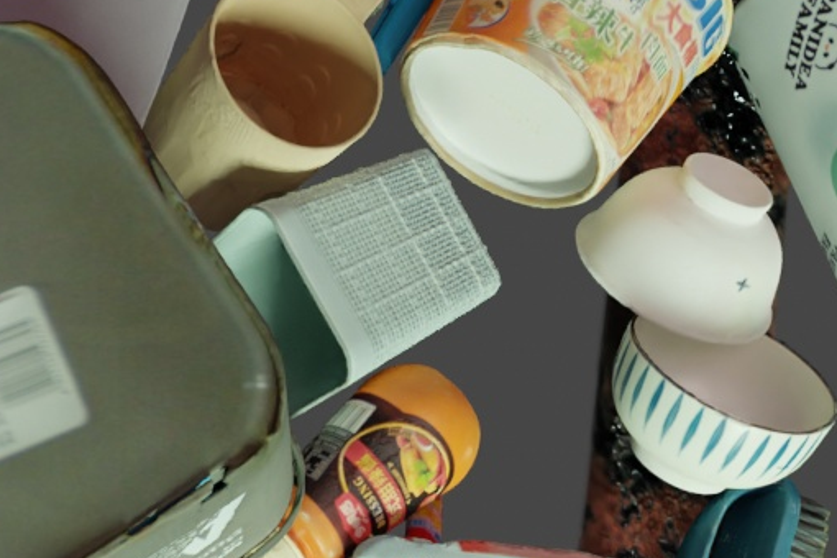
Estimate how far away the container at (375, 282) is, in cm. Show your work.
Edge pixels: (258, 313), (465, 209)
Physical size ≈ 11.0 cm
Size in the image = √((465 - 258)² + (313 - 209)²) = 232 px
Focal length ≈ 1510 px
Depth = focal length × physical size / size in the image = 1510 × 11.0 / 232 = 71.6 cm
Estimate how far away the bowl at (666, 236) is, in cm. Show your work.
Edge pixels: (576, 248), (782, 248)
Physical size ≈ 11.0 cm
Size in the image = 782 - 576 = 206 px
Depth = focal length × physical size / size in the image = 1510 × 11.0 / 206 = 80.6 cm
